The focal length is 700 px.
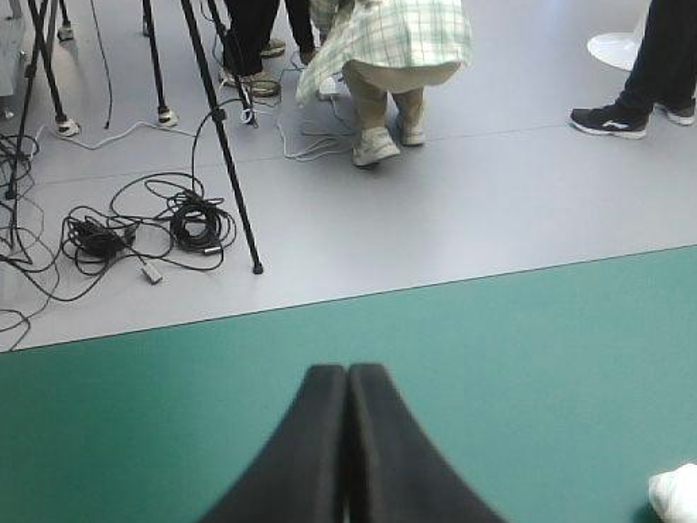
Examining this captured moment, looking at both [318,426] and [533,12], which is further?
[533,12]

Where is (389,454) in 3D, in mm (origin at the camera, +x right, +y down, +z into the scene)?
(5, 24, 87)

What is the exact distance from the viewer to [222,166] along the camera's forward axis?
8.155 feet

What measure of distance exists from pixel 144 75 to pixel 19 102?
527 mm

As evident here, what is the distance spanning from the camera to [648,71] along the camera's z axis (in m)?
2.438

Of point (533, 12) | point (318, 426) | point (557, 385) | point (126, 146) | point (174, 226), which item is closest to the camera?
point (318, 426)

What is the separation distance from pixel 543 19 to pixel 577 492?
3.472 metres

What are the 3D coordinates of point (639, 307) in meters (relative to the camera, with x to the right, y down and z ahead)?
(0.299, 0.047, 0.728)

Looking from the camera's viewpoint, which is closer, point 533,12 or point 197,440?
point 197,440

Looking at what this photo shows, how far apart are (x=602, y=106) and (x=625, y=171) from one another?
1.114ft

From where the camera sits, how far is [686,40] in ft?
7.719

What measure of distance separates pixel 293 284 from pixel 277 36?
5.649 ft

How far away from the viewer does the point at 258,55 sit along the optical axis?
2792 mm

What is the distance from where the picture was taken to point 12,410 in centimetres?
61.2

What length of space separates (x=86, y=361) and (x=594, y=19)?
3.585 m

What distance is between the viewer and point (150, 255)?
208.0 cm

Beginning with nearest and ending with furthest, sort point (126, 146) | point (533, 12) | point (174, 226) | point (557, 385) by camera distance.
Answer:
point (557, 385), point (174, 226), point (126, 146), point (533, 12)

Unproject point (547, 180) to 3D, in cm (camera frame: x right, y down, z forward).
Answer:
(68.6, -28.1, 240.6)

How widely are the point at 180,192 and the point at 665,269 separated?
5.511 feet

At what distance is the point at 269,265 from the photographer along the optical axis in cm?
204.4

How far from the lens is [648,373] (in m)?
0.656

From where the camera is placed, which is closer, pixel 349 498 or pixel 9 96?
pixel 349 498

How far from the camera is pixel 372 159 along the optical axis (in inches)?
94.48
